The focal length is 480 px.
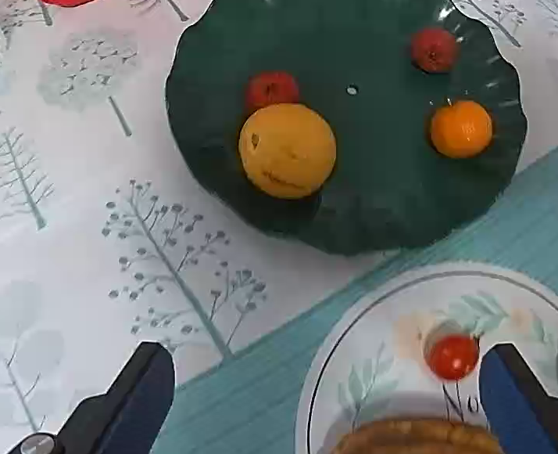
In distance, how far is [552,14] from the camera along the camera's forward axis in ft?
1.208

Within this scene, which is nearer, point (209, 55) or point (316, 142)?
point (316, 142)

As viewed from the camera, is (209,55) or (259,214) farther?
(209,55)

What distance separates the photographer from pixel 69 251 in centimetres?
28.3

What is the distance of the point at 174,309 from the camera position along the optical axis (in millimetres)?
271

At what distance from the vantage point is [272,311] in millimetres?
271

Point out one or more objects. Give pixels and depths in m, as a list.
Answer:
- green dish (348, 236): 0.266 m
- white plate (324, 447): 0.242 m
- big yellow fruit (287, 151): 0.250 m
- tiny red tomato (453, 357): 0.239 m

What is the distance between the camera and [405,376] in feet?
0.840

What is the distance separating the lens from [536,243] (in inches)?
11.22

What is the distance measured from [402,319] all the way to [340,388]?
54 millimetres

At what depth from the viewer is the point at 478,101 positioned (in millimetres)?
313

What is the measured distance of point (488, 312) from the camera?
0.268 meters

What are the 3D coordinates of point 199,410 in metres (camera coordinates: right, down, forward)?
(-0.045, 0.101, 0.250)

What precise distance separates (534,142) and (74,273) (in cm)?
32.8

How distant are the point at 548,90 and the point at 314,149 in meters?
0.223

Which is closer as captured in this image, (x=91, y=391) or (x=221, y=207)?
(x=91, y=391)

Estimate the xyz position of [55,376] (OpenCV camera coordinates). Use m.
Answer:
(-0.135, 0.088, 0.255)

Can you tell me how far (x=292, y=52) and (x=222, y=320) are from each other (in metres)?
0.194
